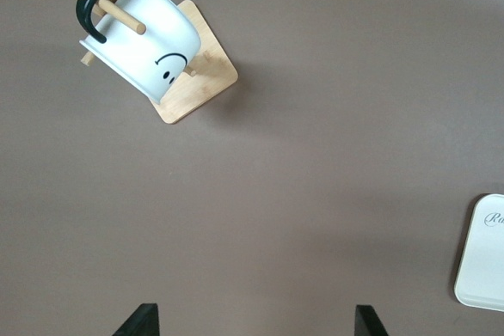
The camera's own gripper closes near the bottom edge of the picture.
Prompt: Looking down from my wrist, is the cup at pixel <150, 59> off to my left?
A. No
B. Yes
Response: B

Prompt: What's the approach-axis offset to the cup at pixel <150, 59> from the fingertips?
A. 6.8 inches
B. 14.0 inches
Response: A

